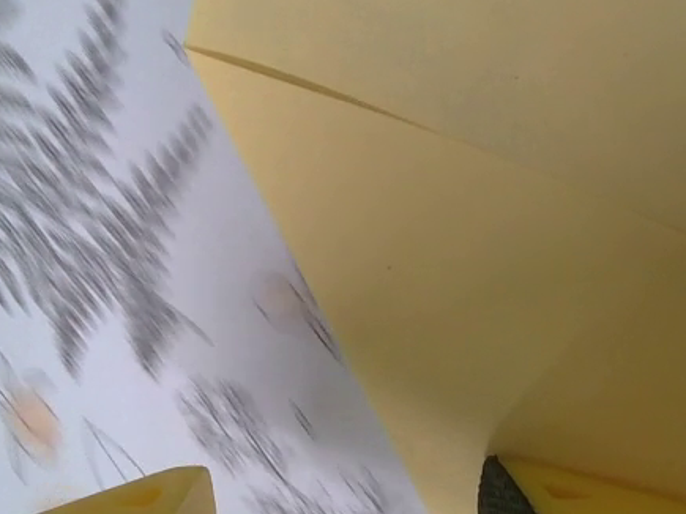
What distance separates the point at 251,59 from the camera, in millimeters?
Approximately 86 millimeters.

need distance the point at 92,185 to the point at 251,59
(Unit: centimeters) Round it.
Just about 4 centimeters.

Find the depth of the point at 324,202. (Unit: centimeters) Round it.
9 centimeters, roughly.

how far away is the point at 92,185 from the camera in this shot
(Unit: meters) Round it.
Around 0.10 meters.

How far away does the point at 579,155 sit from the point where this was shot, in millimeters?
Close to 74 millimeters.

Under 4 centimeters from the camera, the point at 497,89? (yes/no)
No

